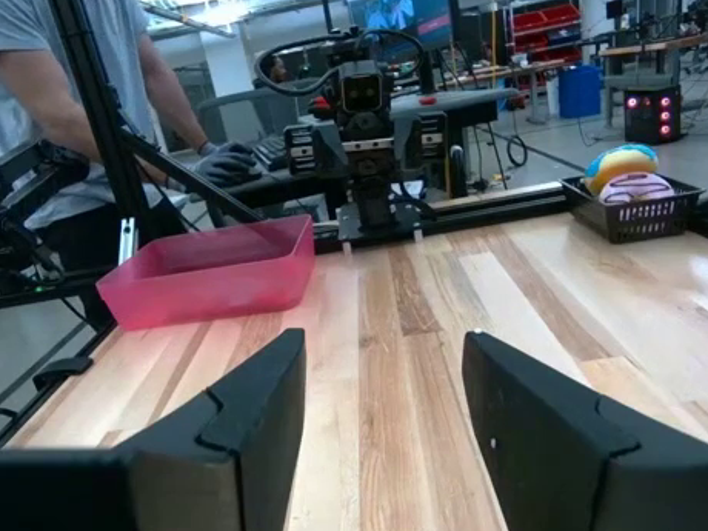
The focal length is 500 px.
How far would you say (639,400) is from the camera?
35.2 centimetres

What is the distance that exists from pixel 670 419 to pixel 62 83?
957mm

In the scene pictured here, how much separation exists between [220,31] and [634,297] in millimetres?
4687

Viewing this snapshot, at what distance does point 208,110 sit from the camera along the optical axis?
2.064m

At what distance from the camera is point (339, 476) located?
334mm

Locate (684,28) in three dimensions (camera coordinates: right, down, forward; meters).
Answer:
(3.129, -2.249, 4.799)

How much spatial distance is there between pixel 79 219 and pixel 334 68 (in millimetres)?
610

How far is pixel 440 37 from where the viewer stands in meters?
1.030

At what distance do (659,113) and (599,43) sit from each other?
114.4 centimetres

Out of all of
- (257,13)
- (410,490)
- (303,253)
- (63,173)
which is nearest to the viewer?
(410,490)

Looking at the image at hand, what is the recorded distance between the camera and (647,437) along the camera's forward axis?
0.204 ft

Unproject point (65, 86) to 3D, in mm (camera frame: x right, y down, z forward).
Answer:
(-494, -305, 835)

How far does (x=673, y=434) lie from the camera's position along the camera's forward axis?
63 mm

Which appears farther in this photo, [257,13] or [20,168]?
[257,13]

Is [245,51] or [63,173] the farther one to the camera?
[245,51]

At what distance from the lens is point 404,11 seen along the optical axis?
1.156 metres

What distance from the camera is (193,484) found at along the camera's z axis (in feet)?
0.158

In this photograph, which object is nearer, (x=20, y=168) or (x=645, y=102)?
(x=20, y=168)

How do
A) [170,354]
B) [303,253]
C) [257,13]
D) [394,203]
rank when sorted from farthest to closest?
[257,13] → [394,203] → [303,253] → [170,354]

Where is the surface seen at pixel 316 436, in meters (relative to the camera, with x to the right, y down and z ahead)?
(-0.029, 0.129, 0.376)

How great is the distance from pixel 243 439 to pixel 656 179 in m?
0.679

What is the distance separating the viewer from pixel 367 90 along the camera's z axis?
556 mm

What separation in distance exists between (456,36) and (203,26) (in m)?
4.034
